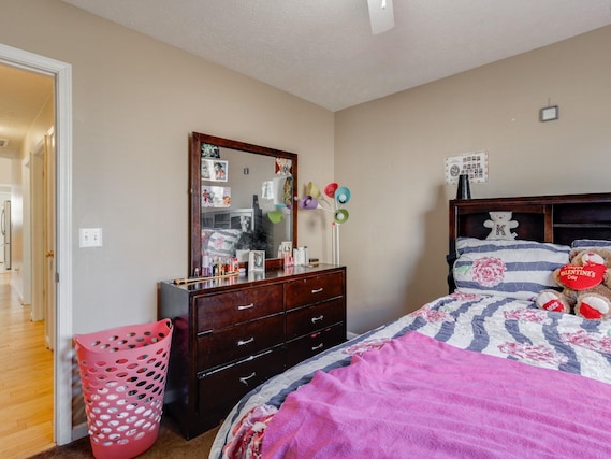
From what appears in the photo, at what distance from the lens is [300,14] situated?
1893mm

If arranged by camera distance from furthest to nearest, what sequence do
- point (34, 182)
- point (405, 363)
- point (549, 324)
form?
point (34, 182) > point (549, 324) > point (405, 363)

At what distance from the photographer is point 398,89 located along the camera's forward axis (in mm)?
2960

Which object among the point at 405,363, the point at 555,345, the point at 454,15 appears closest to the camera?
the point at 405,363

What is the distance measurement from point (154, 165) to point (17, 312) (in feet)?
12.2

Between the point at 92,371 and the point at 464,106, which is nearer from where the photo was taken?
the point at 92,371

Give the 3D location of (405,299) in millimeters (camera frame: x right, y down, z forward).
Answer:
(903, 632, 2963)

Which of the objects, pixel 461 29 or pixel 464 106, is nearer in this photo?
pixel 461 29

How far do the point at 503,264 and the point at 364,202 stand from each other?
4.91 feet

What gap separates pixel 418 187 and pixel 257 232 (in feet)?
4.81

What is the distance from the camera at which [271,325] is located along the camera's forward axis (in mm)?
2240

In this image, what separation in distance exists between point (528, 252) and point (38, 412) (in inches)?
129

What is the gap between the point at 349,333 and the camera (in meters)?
3.43

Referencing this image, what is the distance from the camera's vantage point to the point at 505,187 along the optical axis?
2454 mm

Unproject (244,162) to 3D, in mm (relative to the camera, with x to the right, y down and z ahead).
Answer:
(-496, -538, 2616)

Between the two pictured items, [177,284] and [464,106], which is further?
[464,106]

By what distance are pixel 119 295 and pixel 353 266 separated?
2.16 meters

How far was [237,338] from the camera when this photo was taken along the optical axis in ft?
6.72

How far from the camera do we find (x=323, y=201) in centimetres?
330

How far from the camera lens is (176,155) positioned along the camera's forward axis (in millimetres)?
2245

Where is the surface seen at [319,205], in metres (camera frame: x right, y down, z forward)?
(0.14, -0.24, 3.28)

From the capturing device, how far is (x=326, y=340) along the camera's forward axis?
2687mm

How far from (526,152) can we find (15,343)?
483 cm
